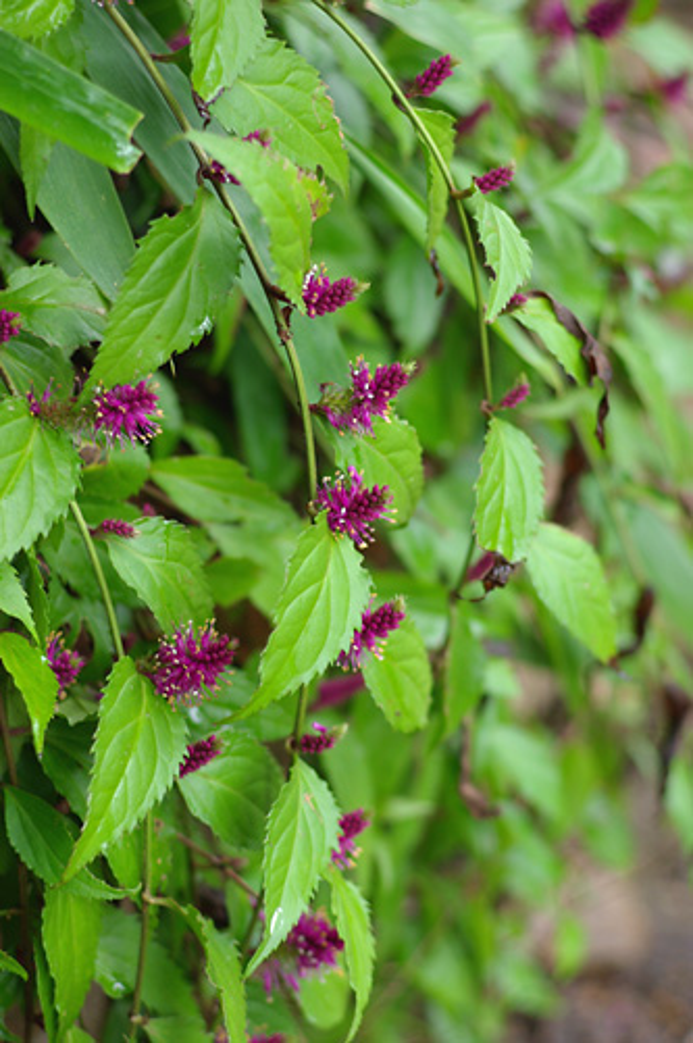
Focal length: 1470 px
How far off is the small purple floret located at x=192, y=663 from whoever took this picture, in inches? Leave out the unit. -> 14.0
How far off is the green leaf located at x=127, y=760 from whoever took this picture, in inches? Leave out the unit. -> 13.6
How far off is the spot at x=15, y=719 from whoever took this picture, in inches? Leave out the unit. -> 15.1
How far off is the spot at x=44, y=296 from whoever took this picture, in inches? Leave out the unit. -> 14.5
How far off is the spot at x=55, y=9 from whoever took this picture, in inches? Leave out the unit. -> 13.5
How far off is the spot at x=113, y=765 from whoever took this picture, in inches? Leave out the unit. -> 13.5
